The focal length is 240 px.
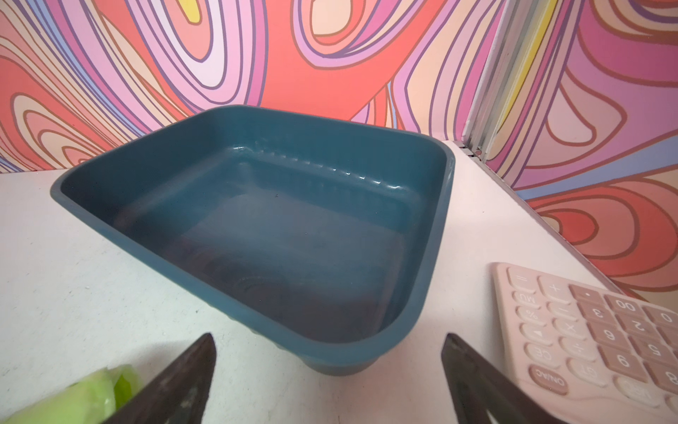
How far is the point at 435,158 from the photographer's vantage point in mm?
264

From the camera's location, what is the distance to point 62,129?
0.41 m

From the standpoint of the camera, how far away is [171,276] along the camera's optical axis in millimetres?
144

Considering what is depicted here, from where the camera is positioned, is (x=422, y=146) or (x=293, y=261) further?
(x=422, y=146)

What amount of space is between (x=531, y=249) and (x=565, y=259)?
26 millimetres

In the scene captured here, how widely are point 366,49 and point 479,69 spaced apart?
0.18 m

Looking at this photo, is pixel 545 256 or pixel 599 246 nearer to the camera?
pixel 545 256

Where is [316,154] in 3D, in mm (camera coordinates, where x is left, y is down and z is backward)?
(15, -78, -347)

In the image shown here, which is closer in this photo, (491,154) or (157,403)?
(157,403)

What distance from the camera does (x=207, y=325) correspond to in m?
0.20

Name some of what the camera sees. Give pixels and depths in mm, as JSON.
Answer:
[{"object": "pink calculator", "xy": [594, 330], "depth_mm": 159}, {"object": "storage box", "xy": [293, 249], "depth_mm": 245}]

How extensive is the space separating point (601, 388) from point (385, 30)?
0.41 meters

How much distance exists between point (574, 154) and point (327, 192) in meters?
0.29

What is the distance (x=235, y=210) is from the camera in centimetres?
29.6

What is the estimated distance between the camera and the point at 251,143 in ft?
1.29

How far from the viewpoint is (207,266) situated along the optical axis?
234 millimetres

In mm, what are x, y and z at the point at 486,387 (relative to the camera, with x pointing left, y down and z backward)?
(-47, 49, -71)

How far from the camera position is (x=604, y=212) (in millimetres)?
250
